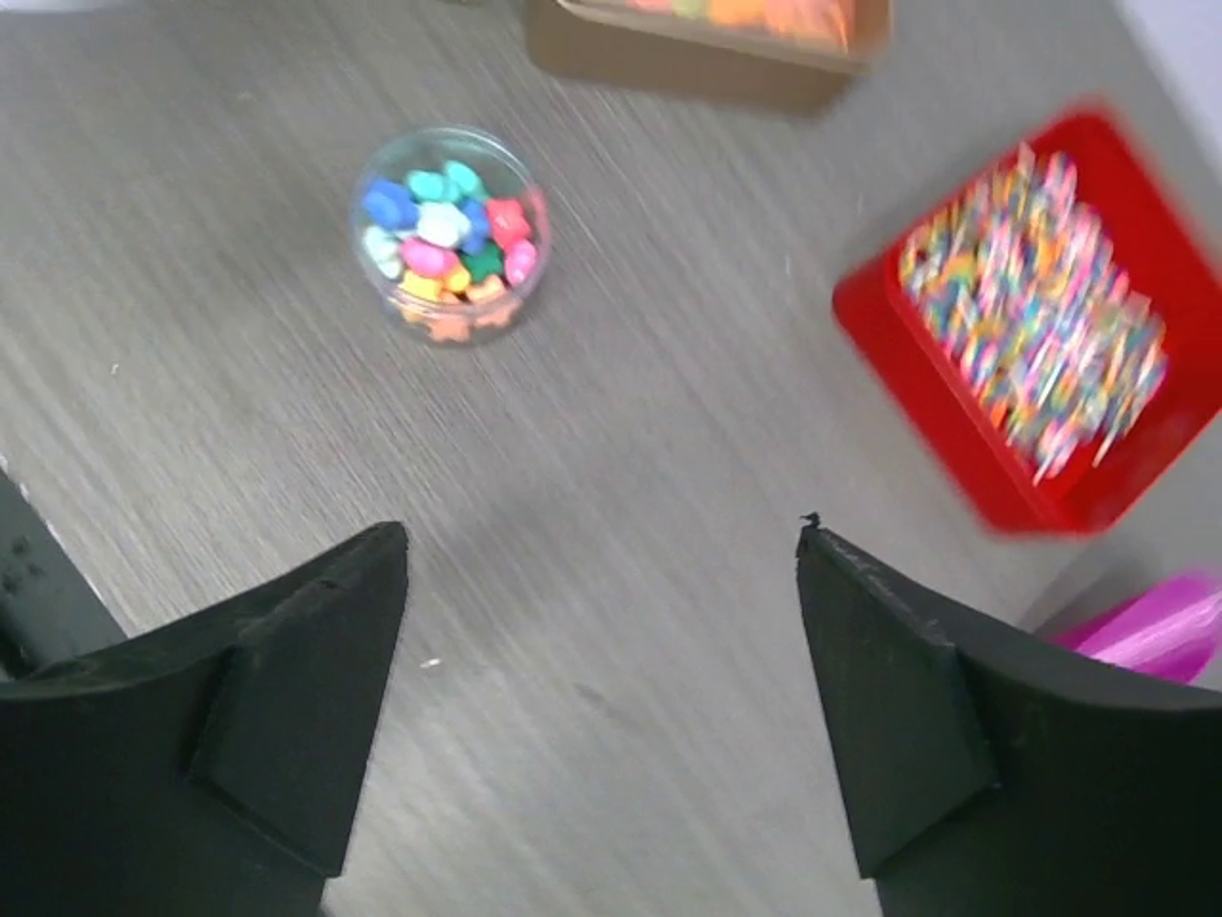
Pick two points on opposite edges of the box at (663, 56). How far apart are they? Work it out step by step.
Physical size ≈ 17.7 cm
Opposite edges: (531, 56), (877, 56)
Size in pixels = 877 - 531 = 346 px
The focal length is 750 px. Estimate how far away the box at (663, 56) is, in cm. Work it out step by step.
Distance from the camera = focal length · physical size / size in pixels = 750 · 17.7 / 346 = 38.4 cm
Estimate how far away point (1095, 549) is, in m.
0.44
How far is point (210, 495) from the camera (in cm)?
33.2
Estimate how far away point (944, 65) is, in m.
0.46
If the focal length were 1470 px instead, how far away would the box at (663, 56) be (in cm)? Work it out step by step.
Distance from the camera = focal length · physical size / size in pixels = 1470 · 17.7 / 346 = 75.2 cm
